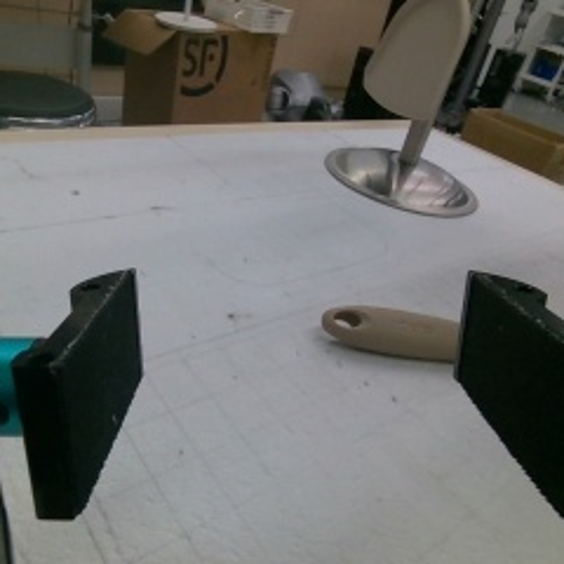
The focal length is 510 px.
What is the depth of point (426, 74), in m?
0.436
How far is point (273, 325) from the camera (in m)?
0.268
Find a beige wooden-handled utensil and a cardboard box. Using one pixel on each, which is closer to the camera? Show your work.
Beige wooden-handled utensil: pixel (377, 330), depth: about 25.9 cm
Cardboard box: pixel (544, 151), depth: about 194.5 cm
Comparison: 25.9 < 194.5
Closer to the camera: beige wooden-handled utensil
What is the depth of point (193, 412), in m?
0.210
